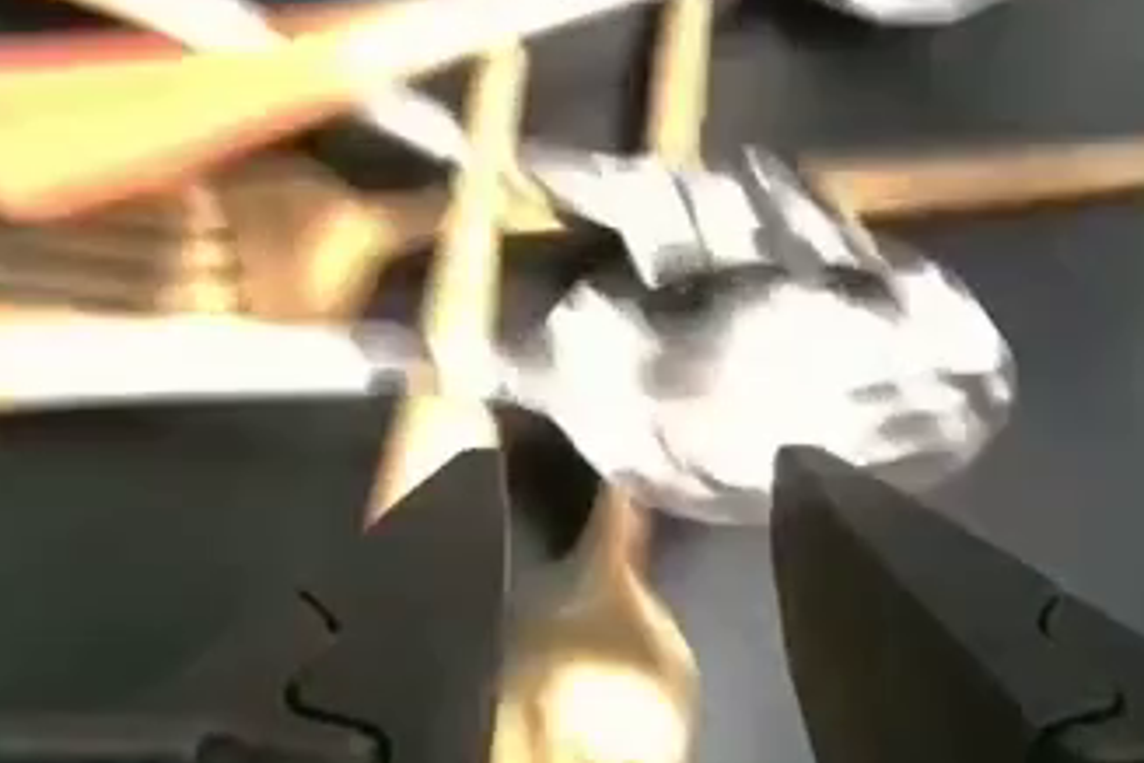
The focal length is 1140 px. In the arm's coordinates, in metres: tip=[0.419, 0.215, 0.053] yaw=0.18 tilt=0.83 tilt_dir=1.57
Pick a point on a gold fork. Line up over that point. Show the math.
Gold fork: at (572, 698)
Going straight down, the gripper lands at: (534, 601)
Gap right in the image: about 0.005 m
Gap up in the image: about -0.012 m
Image right, in the arm's axes = (cos(yaw), sin(yaw)) = (cos(0.18), sin(0.18)) = (0.984, 0.179)
Image up, in the arm's axes = (-sin(yaw), cos(yaw)) = (-0.179, 0.984)
Move = gap right * image right + gap up * image up = 0.005 * (0.984, 0.179) + (-0.012) * (-0.179, 0.984) = (0.007, -0.011) m
Target = tip + move = (0.419, 0.215) + (0.007, -0.011) = (0.426, 0.204) m
Distance to move = sqrt(0.007^2 + (-0.011)^2) = 0.013 m
Lined up before moving (within 0.02 m)? 0.013 < 0.02, so yes
